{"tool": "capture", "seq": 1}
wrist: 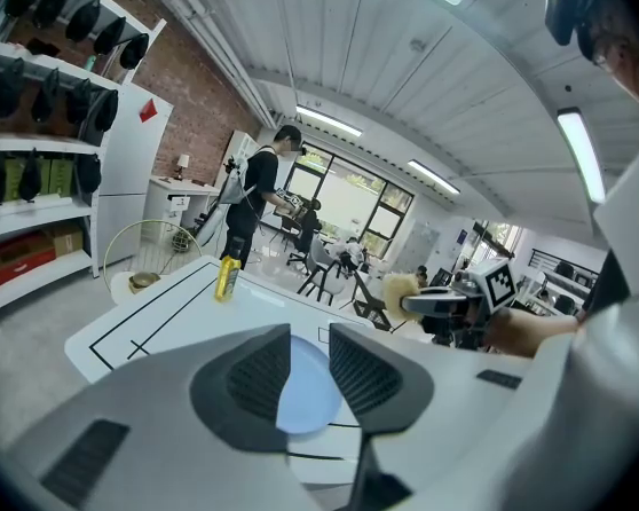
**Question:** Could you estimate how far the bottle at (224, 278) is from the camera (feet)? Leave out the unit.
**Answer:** 1.5

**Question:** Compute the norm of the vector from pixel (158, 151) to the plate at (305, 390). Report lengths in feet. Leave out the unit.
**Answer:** 9.1

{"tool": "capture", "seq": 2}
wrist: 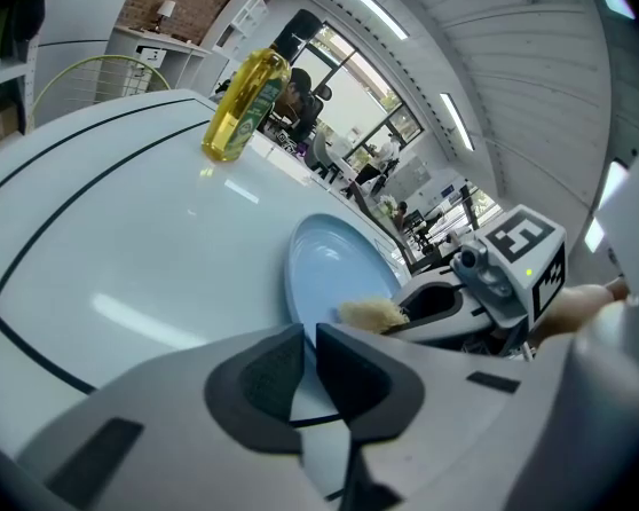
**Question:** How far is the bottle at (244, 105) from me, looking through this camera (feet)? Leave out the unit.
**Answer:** 0.5

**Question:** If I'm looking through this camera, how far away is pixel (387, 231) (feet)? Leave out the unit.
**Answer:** 4.4

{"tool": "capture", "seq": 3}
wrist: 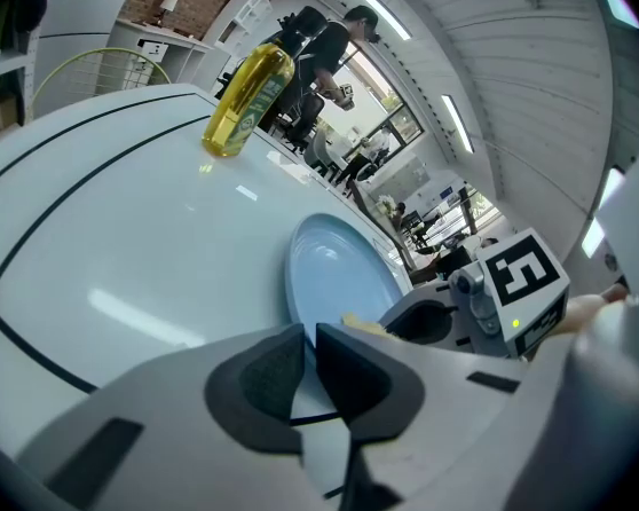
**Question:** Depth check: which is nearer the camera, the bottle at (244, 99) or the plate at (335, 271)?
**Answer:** bottle

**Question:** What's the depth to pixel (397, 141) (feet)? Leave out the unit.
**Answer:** 11.9

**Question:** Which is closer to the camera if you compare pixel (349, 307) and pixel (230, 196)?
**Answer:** pixel (230, 196)

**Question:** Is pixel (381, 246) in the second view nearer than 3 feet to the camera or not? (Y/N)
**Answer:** Y

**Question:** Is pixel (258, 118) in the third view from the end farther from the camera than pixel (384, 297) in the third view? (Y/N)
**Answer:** Y

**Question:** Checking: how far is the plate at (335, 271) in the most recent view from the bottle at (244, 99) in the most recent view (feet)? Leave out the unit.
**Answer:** 0.8

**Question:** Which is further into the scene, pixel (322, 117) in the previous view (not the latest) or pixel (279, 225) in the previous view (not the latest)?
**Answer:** pixel (322, 117) in the previous view (not the latest)

